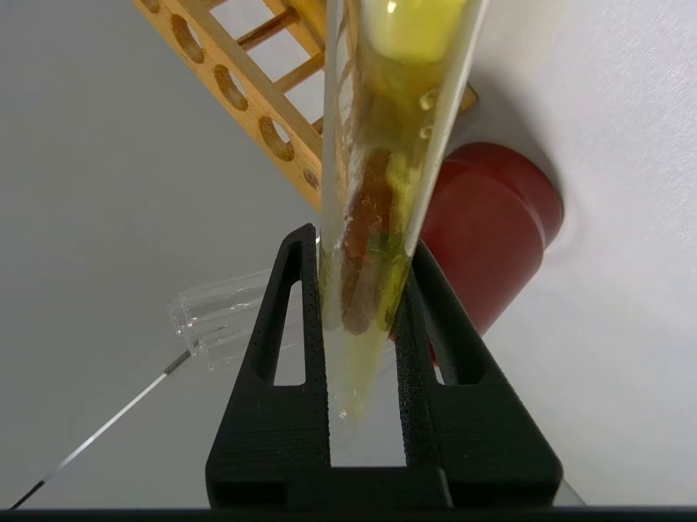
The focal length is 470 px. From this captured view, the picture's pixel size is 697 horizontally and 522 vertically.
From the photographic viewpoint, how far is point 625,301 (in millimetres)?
250

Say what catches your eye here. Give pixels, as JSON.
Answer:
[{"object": "yellow tube", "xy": [388, 181]}]

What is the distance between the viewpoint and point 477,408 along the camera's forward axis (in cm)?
7.8

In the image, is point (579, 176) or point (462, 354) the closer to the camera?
point (462, 354)

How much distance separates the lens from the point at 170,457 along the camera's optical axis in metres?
0.358

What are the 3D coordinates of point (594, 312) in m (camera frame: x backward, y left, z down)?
(-0.273, -0.138, 0.029)

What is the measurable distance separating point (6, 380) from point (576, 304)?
0.394m

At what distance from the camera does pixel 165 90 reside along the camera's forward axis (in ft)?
1.305

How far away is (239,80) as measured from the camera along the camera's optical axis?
0.190m

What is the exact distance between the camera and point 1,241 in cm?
34.1

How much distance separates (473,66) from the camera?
21.6cm

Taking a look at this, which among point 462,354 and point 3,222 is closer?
point 462,354

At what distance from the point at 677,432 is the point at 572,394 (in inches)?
2.58

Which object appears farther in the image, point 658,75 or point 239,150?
point 239,150

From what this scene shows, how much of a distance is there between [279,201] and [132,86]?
16.0cm

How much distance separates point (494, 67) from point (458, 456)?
0.612ft

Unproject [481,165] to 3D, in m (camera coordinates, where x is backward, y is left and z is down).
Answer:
(-0.226, -0.062, -0.045)

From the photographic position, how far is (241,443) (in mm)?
71
